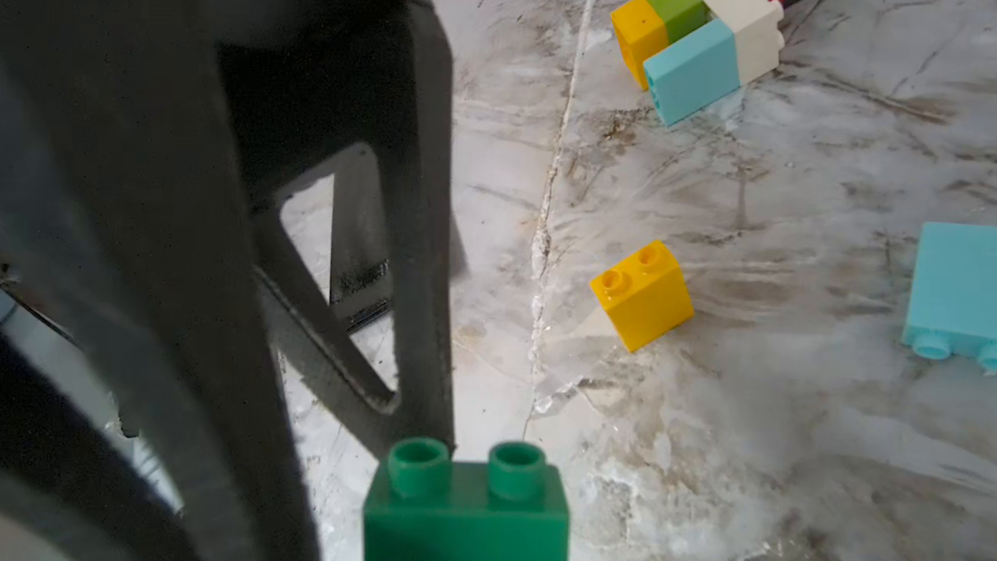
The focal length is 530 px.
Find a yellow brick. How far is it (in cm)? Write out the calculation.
Pixel: (642, 290)
Endpoints: (609, 317), (681, 274)
Size in pixels = sqrt((681 - 609)^2 + (317 - 274)^2) = 84 px
Actual size ≈ 3.1 cm
Depth = focal length * actual size / size in pixels = 530 * 3.1 / 84 = 19.6 cm
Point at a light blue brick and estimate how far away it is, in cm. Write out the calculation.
Pixel: (978, 293)
Endpoints: (971, 357), (982, 226)
Size in pixels = sqrt((982 - 971)^2 + (357 - 226)^2) = 131 px
Actual size ≈ 4.1 cm
Depth = focal length * actual size / size in pixels = 530 * 4.1 / 131 = 16.6 cm
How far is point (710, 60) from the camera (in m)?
0.251
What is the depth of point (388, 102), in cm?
8.8
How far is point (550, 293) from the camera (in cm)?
26.5
